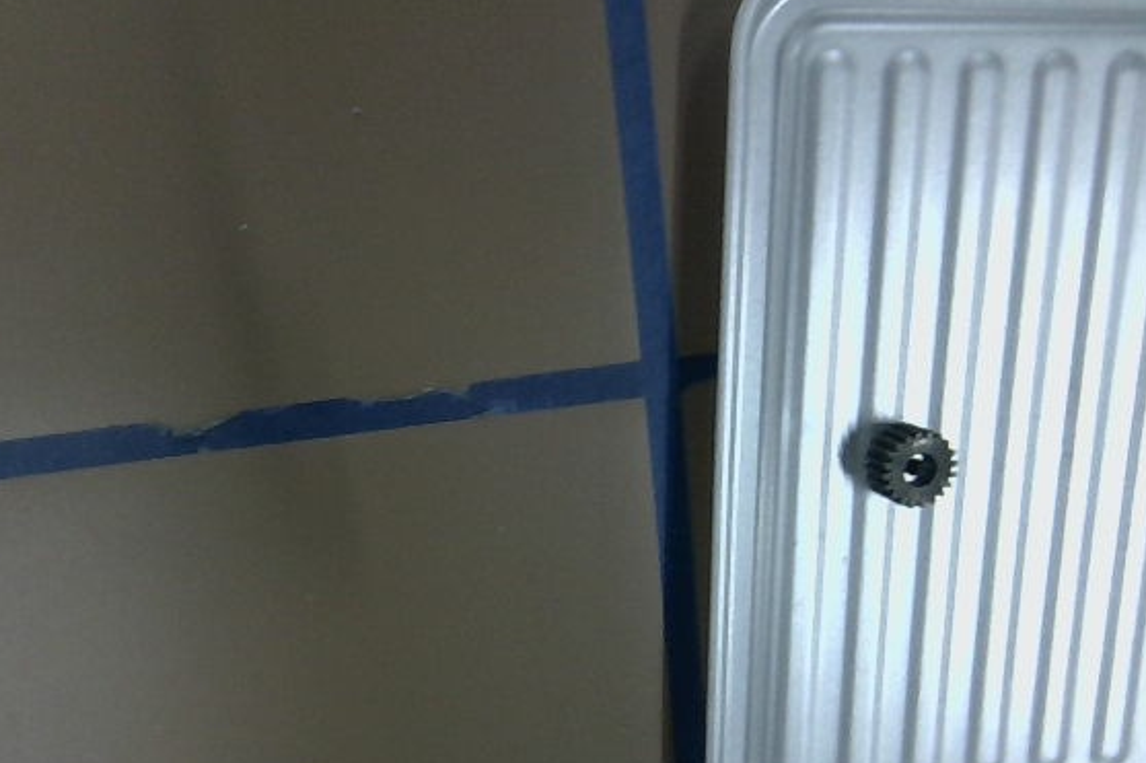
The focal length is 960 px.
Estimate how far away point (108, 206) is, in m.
0.238
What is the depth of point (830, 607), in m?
0.273
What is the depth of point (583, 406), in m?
0.257
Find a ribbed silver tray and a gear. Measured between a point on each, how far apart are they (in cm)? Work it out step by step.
Ribbed silver tray: at (953, 245), depth ~ 25.3 cm
Gear: at (908, 459), depth ~ 25.3 cm
Difference across the image ~ 5.8 cm
Depth difference = 25.3 - 25.3 = 0.0 cm
Straight-line distance = sqrt(difference across the image**2 + depth difference**2) = sqrt(5.8**2 + 0.0**2) = 5.8 cm
